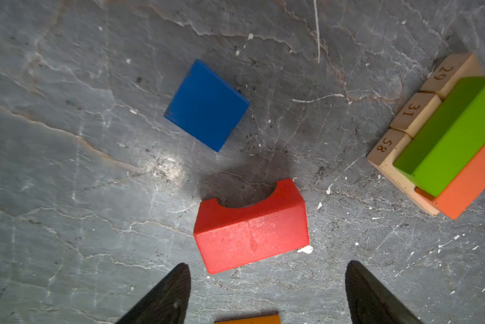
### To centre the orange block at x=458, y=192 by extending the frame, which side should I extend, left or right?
right

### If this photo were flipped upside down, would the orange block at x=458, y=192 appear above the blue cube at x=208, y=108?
yes

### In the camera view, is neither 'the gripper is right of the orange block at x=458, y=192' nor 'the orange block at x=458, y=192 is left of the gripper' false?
no

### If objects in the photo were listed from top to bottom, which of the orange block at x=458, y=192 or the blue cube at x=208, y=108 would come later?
the orange block

